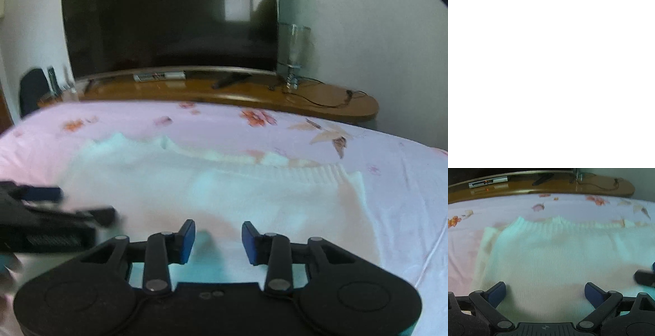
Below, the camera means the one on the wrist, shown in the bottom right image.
The white knitted garment at pixel (555,256) closer than 0.1 meters to the lens? (yes/no)
Answer:
No
The set-top box at pixel (488,181) closer than 0.31 meters to the lens? (yes/no)
Answer:
No
The curved wooden shelf at pixel (601,187) closer than 1.1 meters to the lens? (yes/no)
Answer:
Yes
Point (572,196) closer than 0.2 meters to the lens? (yes/no)
Answer:
No
Point (495,228) closer than 0.2 meters to the lens? (yes/no)
Answer:
No
Point (651,244) closer than 0.4 meters to the lens? (yes/no)
Answer:
Yes
I'm trying to tell which is farther from the camera, point (464,191) or point (572,312).
Answer:
Point (464,191)
Please tell me whether point (601,262) or point (639,314) is farther from the camera.
Answer:
Point (601,262)
